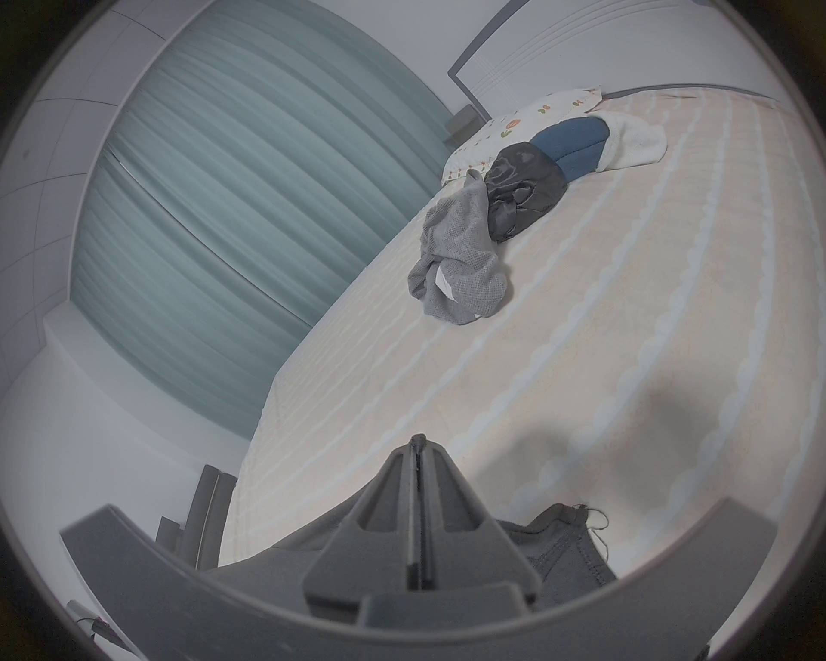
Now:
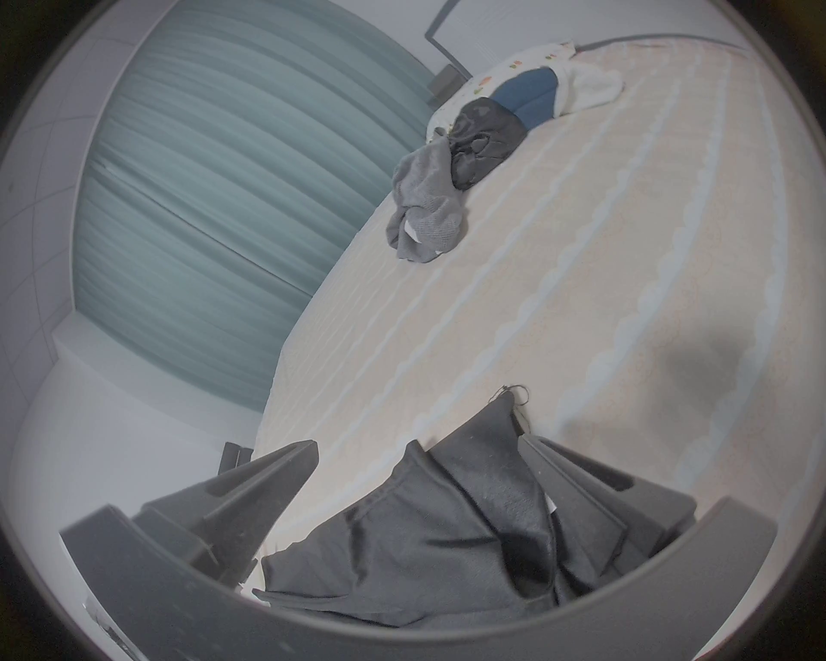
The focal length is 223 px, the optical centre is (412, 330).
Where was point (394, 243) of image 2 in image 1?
[416, 292]
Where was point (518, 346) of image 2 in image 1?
[595, 459]
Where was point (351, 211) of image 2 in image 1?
[360, 244]
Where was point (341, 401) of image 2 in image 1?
[351, 475]
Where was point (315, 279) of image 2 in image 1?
[317, 310]
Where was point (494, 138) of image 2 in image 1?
[537, 189]
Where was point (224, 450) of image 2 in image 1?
[203, 473]
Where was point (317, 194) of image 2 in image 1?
[327, 223]
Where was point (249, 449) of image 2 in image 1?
[231, 475]
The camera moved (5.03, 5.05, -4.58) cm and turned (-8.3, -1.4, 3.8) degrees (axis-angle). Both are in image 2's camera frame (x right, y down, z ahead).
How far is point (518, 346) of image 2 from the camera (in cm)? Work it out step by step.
Same point in image 1: (595, 459)
Lens distortion: too large to triangulate
Estimated depth ≈ 16.6 cm
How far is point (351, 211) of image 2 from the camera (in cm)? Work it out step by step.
Same point in image 1: (360, 244)
Lens distortion: too large to triangulate
Estimated depth ≈ 128.3 cm
